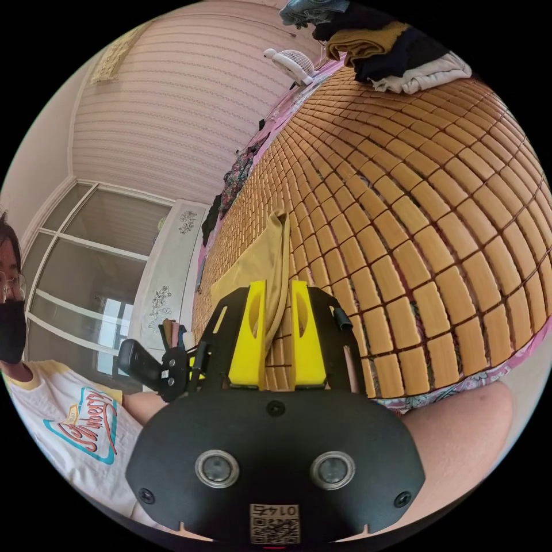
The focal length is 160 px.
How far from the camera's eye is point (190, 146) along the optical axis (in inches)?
42.55

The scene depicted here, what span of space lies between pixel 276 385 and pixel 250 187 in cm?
60.0

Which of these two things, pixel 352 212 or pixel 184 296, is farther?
pixel 184 296

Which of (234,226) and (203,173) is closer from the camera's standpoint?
(234,226)

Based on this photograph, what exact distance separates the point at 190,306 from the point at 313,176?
4.032ft

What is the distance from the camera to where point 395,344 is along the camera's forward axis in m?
0.09

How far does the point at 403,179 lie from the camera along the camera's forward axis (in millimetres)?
99

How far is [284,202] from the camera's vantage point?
273mm

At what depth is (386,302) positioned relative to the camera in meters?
0.10

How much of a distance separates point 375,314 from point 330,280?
58 mm

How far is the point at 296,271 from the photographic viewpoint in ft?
0.66

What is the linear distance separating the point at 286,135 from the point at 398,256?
0.51 meters

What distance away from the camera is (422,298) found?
0.269 feet

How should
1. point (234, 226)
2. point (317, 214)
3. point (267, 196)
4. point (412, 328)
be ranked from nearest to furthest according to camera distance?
1. point (412, 328)
2. point (317, 214)
3. point (267, 196)
4. point (234, 226)

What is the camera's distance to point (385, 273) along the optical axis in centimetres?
10.9

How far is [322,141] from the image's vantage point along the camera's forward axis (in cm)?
21.6

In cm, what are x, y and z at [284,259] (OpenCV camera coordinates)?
(1.1, -3.1, 22.0)

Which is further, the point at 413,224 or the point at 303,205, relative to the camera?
the point at 303,205

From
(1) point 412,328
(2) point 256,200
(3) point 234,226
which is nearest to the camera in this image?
(1) point 412,328

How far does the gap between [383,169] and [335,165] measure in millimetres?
77

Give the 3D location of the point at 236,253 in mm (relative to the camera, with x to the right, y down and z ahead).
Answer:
(-122, -84, 465)

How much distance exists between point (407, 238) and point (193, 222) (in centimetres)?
178.7

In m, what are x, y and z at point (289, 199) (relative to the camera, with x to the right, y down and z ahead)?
(0.021, -0.142, 0.258)
